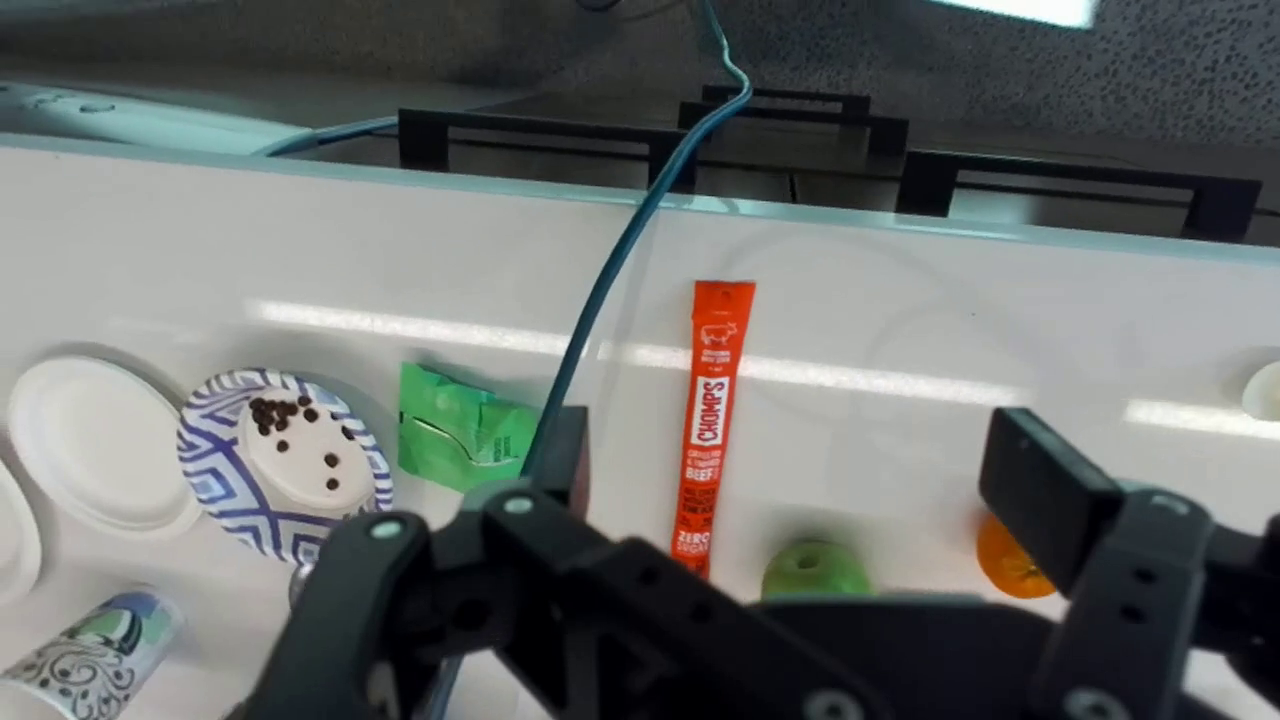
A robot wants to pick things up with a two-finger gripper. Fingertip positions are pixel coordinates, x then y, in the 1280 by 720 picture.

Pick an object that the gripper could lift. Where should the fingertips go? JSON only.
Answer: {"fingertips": [[669, 432], [742, 440]]}

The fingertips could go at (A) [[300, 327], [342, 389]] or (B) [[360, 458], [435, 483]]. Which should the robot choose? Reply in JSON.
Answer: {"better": "B", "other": "finger_hits_object"}

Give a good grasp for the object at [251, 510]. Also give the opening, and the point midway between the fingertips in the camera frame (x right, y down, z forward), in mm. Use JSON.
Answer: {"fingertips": [[213, 360], [261, 408]], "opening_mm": 43, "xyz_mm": [-272, 15, 489]}

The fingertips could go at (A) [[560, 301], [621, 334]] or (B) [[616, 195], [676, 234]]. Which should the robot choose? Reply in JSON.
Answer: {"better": "A", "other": "off_balance"}

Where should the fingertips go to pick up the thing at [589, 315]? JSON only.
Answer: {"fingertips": [[579, 276], [627, 299]]}

